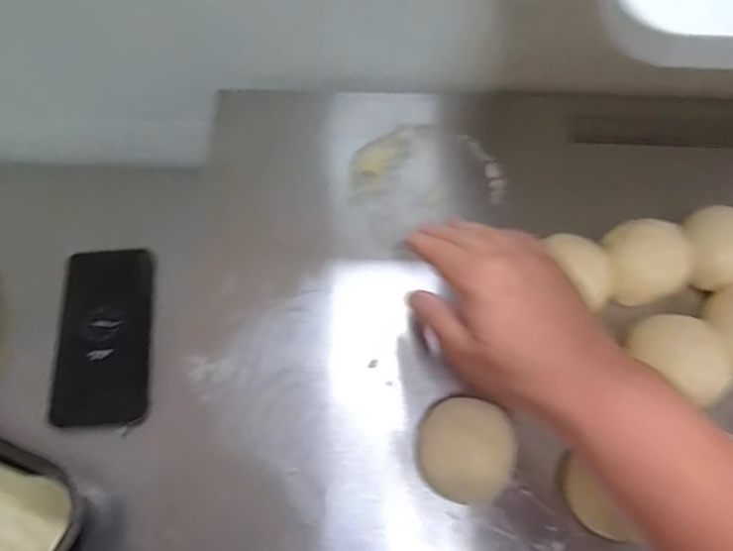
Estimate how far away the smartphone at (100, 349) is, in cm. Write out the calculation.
Edge pixels: (107, 250), (100, 427)
Real span parallel to the image plane ≈ 16.0 cm
Span in pixels = √((107 − 100)² + (427 − 250)²) = 177 px
Focal length ≈ 590 px
Distance = focal length × real span ÷ span in pixels = 590 × 16.0 ÷ 177 = 53.3 cm
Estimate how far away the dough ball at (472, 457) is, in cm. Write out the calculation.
Edge pixels: (466, 395), (466, 505)
Real span parallel to the image plane ≈ 6.9 cm
Span in pixels = 505 − 395 = 110 px
Distance = focal length × real span ÷ span in pixels = 590 × 6.9 ÷ 110 = 37.0 cm
